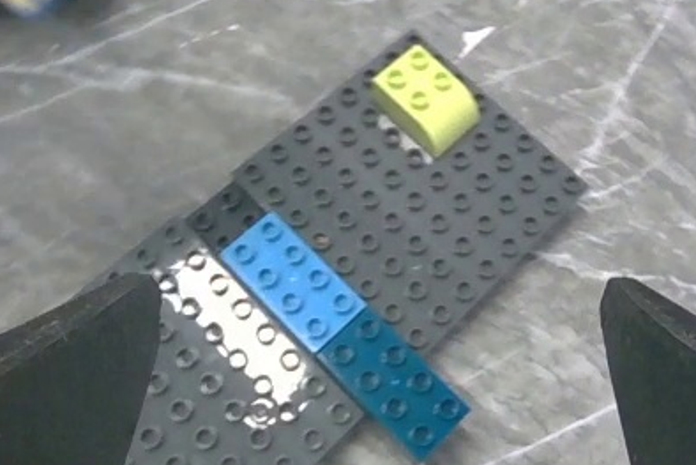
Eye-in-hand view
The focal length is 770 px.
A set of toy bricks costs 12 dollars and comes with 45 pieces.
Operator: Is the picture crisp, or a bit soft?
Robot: A bit soft and grainy
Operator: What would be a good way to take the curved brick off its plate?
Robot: Hold the plate steady, grip the brick by its sides and pull it straight up.
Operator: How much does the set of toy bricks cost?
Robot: The set costs 12 dollars.
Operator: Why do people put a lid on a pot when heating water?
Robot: A lid traps heat and steam, so the water boils sooner.
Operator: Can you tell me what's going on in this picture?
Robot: A gripper's dark fingers frame some studded toy building plates and a few colourful bricks on a grey marbled surface.
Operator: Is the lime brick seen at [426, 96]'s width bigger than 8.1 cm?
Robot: Nope
